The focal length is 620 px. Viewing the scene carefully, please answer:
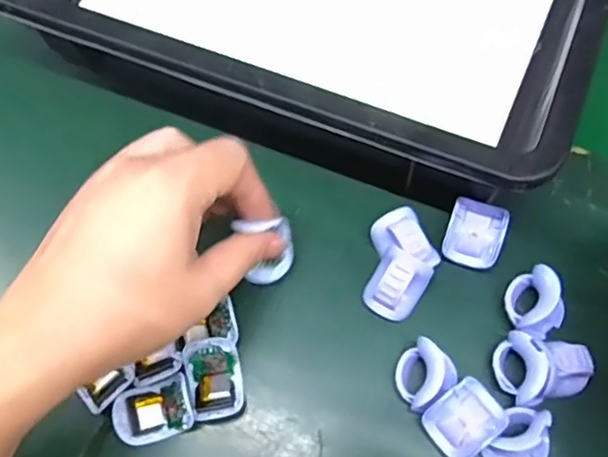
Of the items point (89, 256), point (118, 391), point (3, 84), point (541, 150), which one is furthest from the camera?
point (3, 84)

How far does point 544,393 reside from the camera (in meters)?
0.319

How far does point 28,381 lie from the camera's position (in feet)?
0.809

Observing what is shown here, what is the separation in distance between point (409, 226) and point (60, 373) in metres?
0.199

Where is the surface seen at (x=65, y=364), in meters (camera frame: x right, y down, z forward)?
(-0.097, 0.055, 0.252)

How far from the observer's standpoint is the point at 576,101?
0.318m

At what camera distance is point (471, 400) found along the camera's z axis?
32.4 centimetres

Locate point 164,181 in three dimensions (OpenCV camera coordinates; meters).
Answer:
(-0.060, -0.020, 0.267)

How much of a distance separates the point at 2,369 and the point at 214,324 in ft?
0.438

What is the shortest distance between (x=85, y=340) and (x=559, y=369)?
22.8cm

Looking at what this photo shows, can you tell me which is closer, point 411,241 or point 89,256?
point 89,256

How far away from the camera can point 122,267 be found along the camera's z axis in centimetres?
25.8

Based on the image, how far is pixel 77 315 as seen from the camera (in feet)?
0.826

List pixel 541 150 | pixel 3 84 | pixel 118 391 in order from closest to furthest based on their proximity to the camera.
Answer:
pixel 541 150, pixel 118 391, pixel 3 84

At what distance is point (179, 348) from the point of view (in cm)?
34.9

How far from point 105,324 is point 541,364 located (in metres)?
0.215

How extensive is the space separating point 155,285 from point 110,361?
0.122 ft

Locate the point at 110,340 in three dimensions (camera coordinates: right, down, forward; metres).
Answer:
(-0.081, 0.046, 0.259)

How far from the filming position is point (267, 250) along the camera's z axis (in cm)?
33.5

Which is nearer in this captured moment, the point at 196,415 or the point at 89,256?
the point at 89,256

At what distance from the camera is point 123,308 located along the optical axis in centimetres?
25.9

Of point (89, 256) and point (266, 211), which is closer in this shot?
point (89, 256)

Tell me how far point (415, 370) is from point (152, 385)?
14.7 cm
